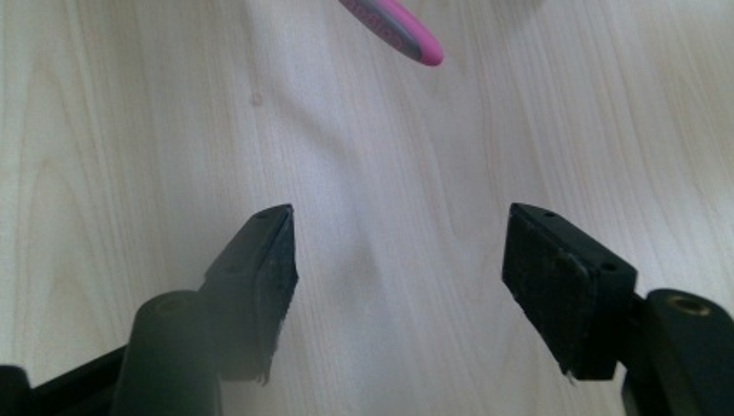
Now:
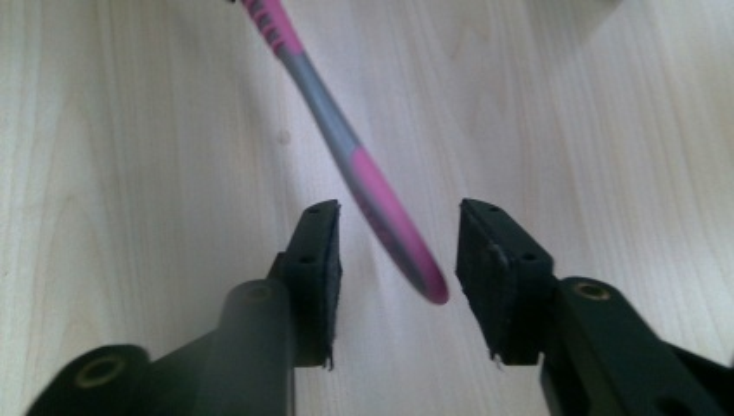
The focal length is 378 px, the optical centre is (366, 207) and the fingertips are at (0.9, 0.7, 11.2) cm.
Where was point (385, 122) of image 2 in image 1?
[353, 85]
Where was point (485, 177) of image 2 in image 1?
[453, 148]
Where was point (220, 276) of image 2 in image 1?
[204, 248]
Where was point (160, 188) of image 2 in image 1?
[136, 151]
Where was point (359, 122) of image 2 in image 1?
[328, 84]
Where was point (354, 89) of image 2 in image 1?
[321, 53]
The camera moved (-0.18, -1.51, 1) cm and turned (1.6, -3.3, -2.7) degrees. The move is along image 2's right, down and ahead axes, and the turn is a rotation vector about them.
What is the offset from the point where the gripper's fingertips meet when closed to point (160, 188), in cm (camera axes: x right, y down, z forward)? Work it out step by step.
In image 1: (136, 151)
Lens distortion: small
With the camera's turn undone = (136, 151) rotated by (-1.6, 3.3, 2.7) degrees = (168, 153)
Shift in y = 153 - 188 = -35 px
Pixels from centre = 153 - 207 = -54 px
Depth = (focal length · move down - pixels from centre · move ahead) / shift = (378 · (-1.51) - (-54) · 1) / (-35) = (-570.78 - (-54)) / (-35) = -516.78 / (-35) = 14.8 cm
Right of the camera = (x - centre x) · depth / focal length = (160 - 366) · 14.8 / 378 = -8.1 cm
Down from the camera = (y - centre y) · depth / focal length = (188 - 207) · 14.8 / 378 = -0.7 cm
Offset = (right, down, depth) - fingertips = (-8.1, -0.7, 14.8) - (0.9, 0.7, 11.2) = (-9.0, -1.4, 3.6) cm
Between the fingers? no
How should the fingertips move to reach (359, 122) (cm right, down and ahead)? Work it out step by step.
In image 1: (328, 84)
Lens distortion: small
With the camera's turn undone = (328, 84) rotated by (-1.6, 3.3, 2.7) degrees = (356, 95)
Shift in y = 95 - 122 = -27 px
Pixels from centre = 95 - 207 = -112 px
Depth = (focal length · move down - pixels from centre · move ahead) / shift = (378 · (-1.51) - (-112) · 1) / (-27) = (-570.78 - (-112)) / (-27) = -458.78 / (-27) = 17.0 cm
Right of the camera = (x - centre x) · depth / focal length = (359 - 366) · 17.0 / 378 = -0.3 cm
Down from the camera = (y - centre y) · depth / focal length = (122 - 207) · 17.0 / 378 = -3.8 cm
Offset = (right, down, depth) - fingertips = (-0.3, -3.8, 17.0) - (0.9, 0.7, 11.2) = (-1.2, -4.5, 5.8) cm
Between the fingers? no
